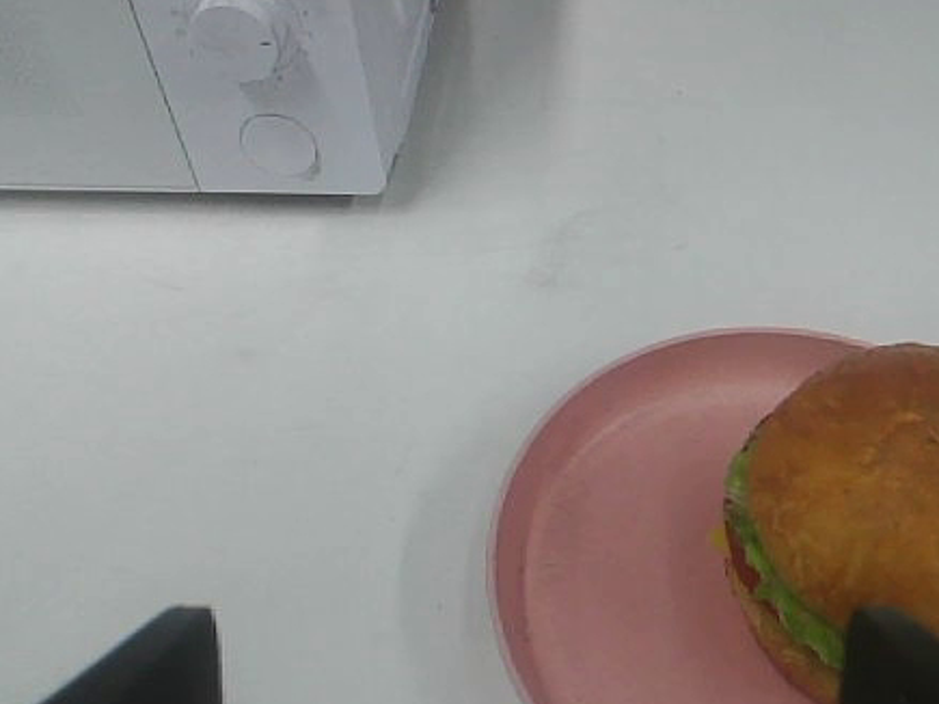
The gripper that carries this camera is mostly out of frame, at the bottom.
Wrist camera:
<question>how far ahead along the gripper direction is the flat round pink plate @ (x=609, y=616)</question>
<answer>About 0.24m</answer>
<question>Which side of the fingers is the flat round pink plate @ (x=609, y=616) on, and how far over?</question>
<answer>0.03m to the right</answer>
